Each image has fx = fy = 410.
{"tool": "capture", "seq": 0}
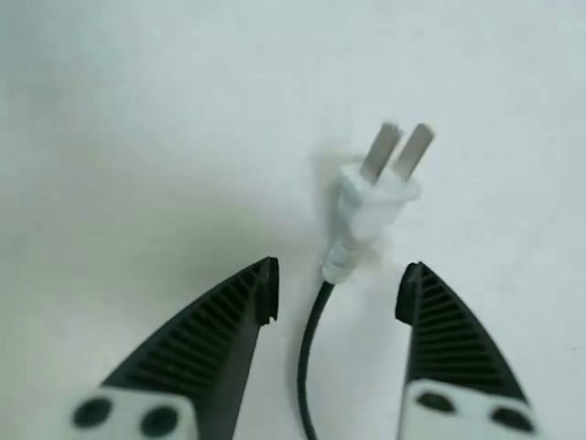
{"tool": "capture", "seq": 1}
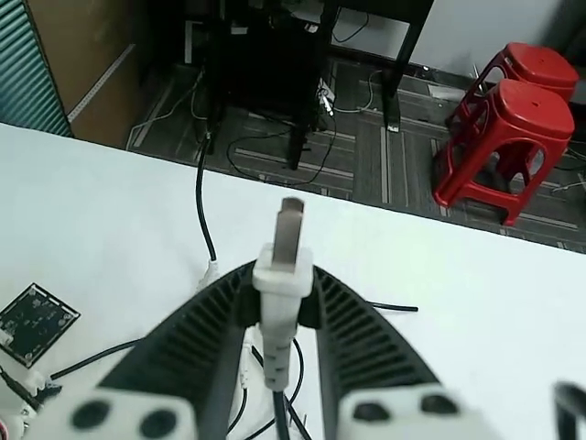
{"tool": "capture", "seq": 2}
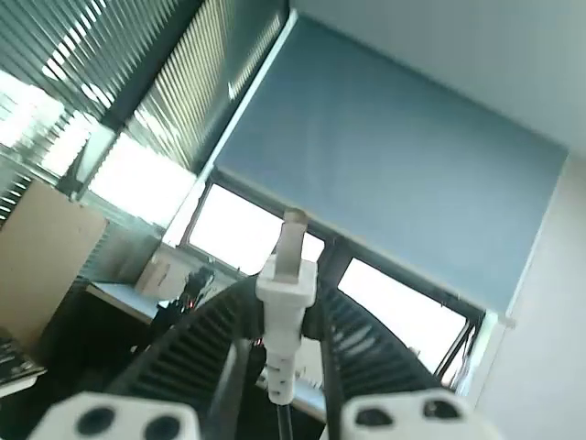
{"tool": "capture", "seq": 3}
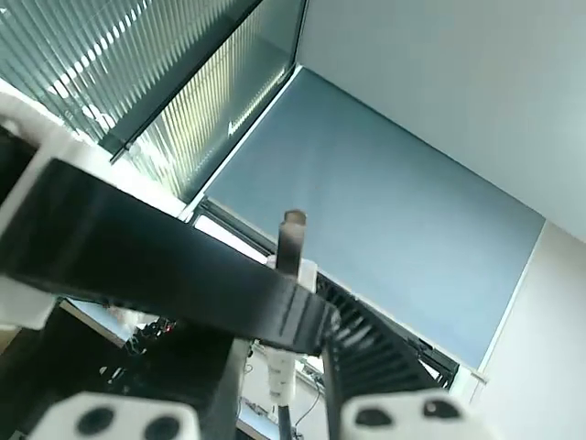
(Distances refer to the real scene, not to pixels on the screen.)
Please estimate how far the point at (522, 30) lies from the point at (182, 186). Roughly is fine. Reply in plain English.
A straight line from the point at (522, 30) to the point at (182, 186) would be 129 cm long.
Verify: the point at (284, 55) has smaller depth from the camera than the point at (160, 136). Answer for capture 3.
no
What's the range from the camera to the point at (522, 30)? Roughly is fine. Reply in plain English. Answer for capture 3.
The camera sees the point at (522, 30) at a depth of 124 cm.
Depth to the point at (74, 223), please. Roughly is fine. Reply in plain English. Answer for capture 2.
Measured from the camera, the point at (74, 223) is 115 cm away.
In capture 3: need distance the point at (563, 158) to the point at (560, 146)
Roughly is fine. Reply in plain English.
A straight line from the point at (563, 158) to the point at (560, 146) would be 6 cm long.
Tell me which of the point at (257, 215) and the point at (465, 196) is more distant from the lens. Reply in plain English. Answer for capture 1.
Between the point at (257, 215) and the point at (465, 196), the more distant from the lens is the point at (465, 196).
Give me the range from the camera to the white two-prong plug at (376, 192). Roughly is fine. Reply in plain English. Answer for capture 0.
By my estimate, the white two-prong plug at (376, 192) is 13 cm from the camera.
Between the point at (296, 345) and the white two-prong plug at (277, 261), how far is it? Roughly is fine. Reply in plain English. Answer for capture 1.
The direct distance between the white two-prong plug at (277, 261) and the point at (296, 345) works out to 33 cm.
